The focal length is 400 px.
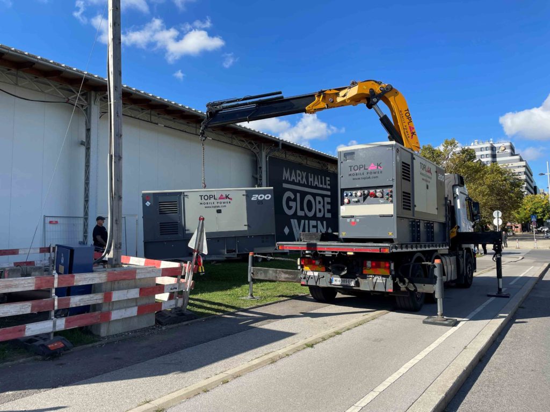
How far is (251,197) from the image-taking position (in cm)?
1471

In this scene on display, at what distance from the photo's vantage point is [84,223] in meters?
13.9

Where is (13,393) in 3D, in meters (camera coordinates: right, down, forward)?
(-2.69, 1.93, 4.08)

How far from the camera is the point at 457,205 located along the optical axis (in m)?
12.6

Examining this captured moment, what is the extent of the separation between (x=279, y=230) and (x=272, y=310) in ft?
43.5

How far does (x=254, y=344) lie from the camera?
19.5 feet

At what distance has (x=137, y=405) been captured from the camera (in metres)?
3.80

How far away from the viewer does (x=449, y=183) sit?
12.5 m

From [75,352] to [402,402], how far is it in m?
4.28

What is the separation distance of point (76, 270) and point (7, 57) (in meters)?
8.74

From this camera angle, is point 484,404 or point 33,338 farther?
point 33,338

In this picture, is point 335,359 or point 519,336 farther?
point 519,336

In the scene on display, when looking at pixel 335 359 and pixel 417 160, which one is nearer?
pixel 335 359

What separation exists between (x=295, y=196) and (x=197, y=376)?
65.1ft

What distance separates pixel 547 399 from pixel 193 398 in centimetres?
371

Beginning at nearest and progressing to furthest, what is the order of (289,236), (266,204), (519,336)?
(519,336) < (266,204) < (289,236)

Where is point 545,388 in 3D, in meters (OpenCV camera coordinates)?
(3.08, 2.08, 4.50)

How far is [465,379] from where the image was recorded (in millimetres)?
4734

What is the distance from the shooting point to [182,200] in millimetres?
13805

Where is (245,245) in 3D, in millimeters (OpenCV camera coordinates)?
(-1094, 1449, 14547)

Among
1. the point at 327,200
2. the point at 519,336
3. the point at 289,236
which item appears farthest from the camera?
the point at 327,200

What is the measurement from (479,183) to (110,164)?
43.1 m

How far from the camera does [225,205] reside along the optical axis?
14.3 metres
